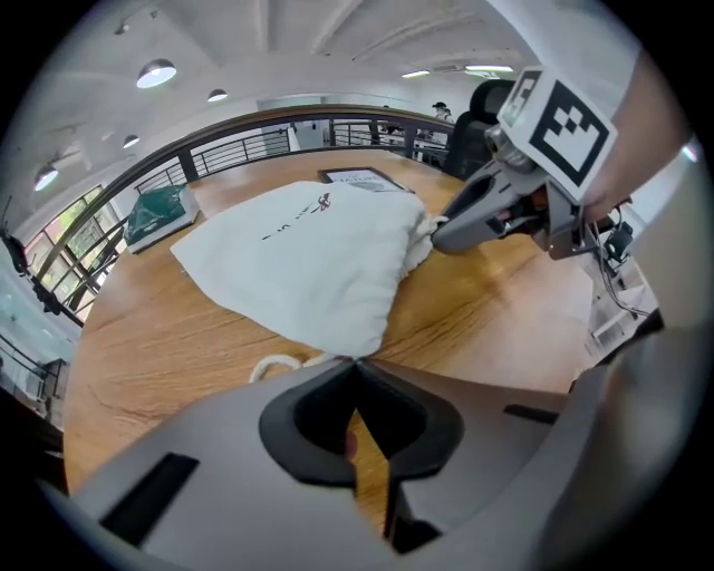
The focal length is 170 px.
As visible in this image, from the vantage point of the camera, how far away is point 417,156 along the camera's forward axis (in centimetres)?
239.2

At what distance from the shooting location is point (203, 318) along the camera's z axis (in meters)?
0.125

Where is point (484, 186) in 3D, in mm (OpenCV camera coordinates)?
(138, -99, 137)

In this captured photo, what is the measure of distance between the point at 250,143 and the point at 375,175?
6.778 meters

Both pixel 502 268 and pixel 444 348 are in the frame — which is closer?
pixel 444 348

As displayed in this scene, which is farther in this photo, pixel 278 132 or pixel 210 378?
pixel 278 132

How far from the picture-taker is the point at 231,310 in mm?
132

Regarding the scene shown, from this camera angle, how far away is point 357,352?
10.8 cm

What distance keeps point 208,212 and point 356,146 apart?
0.849 m

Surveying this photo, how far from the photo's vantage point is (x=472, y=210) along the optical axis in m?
0.124

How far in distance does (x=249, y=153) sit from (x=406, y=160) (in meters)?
6.627

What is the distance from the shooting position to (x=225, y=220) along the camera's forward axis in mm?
191

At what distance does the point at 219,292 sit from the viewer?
13.6 cm

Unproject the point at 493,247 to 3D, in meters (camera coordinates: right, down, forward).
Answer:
(0.210, -0.050, 0.207)

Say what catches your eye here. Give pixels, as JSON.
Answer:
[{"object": "bag", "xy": [300, 262]}]

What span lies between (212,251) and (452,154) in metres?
0.764

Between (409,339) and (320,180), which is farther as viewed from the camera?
(320,180)

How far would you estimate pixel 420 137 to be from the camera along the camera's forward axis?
2.260 meters
